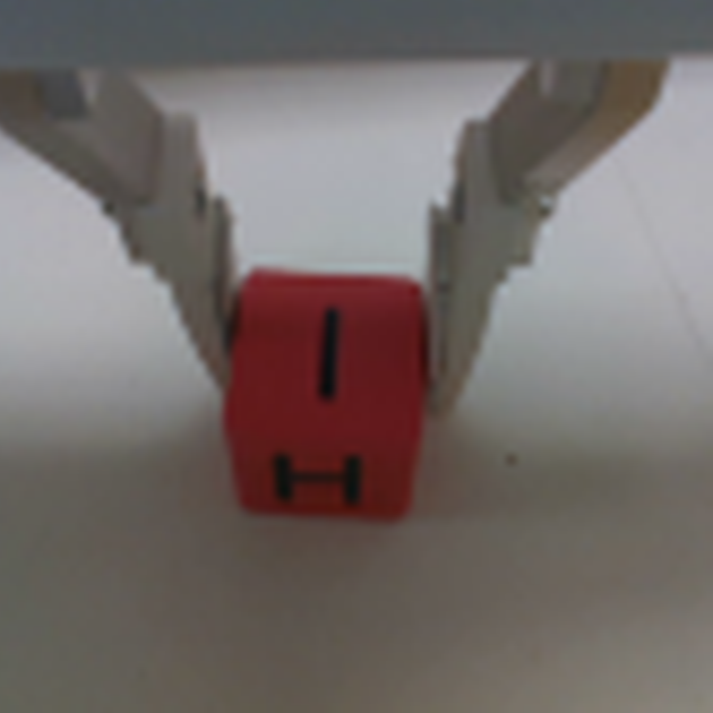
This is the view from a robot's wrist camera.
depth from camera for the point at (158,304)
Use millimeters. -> 208 mm
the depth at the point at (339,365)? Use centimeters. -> 15.6 cm
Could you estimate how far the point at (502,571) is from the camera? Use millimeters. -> 174 mm
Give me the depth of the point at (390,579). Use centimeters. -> 17.2 cm
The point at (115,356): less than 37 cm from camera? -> yes
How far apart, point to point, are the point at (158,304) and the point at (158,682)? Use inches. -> 3.3 in
